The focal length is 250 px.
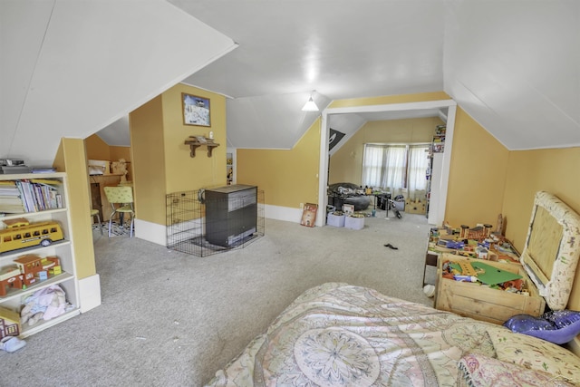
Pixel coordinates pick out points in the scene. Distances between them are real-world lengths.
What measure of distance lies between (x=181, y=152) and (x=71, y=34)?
231cm

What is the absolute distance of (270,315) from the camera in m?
2.21

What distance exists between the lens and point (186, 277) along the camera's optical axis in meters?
2.83

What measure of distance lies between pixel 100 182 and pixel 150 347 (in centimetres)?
378

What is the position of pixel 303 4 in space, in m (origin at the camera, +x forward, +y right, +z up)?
(1.69, 0.09, 1.25)

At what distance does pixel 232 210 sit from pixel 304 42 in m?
2.35

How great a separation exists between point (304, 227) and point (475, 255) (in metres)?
2.85

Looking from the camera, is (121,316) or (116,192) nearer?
(121,316)

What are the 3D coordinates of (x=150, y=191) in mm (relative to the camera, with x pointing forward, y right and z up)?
(3777, -2069, 27)

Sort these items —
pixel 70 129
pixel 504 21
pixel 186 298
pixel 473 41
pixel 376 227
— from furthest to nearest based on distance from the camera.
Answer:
pixel 376 227 > pixel 186 298 > pixel 70 129 > pixel 473 41 > pixel 504 21

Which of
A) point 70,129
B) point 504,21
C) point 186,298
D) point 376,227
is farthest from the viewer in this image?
point 376,227

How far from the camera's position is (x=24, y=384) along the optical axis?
58.7 inches

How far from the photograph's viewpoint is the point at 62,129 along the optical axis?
79.2 inches

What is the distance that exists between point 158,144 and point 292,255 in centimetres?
244

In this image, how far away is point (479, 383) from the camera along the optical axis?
1.02 m

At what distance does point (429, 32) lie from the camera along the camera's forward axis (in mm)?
2041

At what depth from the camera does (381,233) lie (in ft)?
15.2

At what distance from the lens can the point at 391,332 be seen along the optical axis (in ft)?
4.70

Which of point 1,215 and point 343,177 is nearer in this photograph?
point 1,215

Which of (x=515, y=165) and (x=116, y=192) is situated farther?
(x=116, y=192)

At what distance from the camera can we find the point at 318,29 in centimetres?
203

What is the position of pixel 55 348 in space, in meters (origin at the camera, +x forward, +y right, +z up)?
(1.78, -1.64, -1.08)

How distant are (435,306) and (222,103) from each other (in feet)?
13.3
